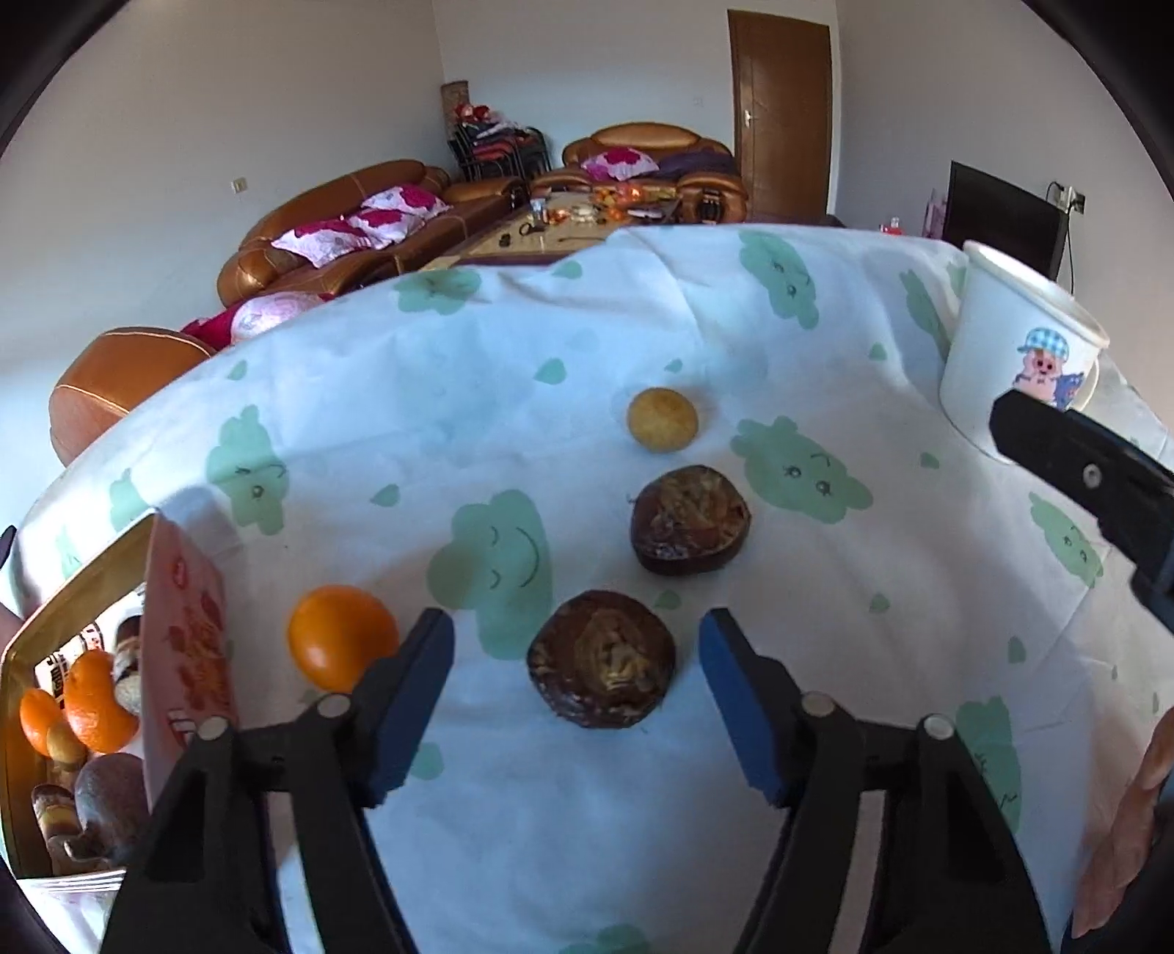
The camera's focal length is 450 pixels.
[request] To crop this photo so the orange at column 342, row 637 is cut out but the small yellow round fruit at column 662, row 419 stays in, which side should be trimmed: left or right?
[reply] Left.
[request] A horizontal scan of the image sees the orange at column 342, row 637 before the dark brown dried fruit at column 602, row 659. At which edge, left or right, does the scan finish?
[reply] Right.
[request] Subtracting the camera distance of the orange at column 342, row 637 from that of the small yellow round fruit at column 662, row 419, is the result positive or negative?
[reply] Positive.
